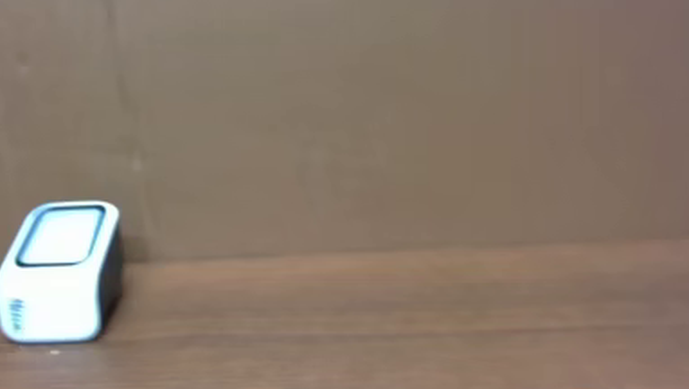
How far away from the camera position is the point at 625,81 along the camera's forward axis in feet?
2.042

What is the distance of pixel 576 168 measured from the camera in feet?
2.120

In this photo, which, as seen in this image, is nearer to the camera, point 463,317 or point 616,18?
point 463,317

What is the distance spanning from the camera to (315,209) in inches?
25.06

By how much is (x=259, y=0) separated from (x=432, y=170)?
0.247 metres

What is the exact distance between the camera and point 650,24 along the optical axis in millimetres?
607

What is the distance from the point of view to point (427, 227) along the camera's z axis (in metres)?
0.653

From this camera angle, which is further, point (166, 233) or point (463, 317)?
point (166, 233)

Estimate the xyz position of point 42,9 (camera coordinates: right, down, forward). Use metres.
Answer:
(-0.299, -0.183, 0.551)

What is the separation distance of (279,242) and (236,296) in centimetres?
10.4

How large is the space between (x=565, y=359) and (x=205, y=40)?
428 millimetres

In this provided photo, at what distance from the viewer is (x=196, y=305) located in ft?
1.766

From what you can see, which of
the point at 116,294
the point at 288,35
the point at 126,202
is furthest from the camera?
the point at 126,202

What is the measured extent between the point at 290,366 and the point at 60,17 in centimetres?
40.6

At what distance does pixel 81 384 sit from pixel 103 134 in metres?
0.275

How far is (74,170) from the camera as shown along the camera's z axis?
60.3cm

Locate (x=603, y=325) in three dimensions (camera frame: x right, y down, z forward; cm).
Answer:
(21.1, 10.8, 50.4)

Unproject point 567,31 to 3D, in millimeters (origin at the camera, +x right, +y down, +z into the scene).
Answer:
(214, -158, 601)

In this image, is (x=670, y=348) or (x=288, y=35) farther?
(x=288, y=35)

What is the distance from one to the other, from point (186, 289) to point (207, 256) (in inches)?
3.11

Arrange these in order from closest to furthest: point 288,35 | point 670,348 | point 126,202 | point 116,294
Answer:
point 670,348 < point 116,294 < point 288,35 < point 126,202

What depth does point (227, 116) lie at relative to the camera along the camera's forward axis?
0.598 m

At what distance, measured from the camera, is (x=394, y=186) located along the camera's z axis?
0.635 m
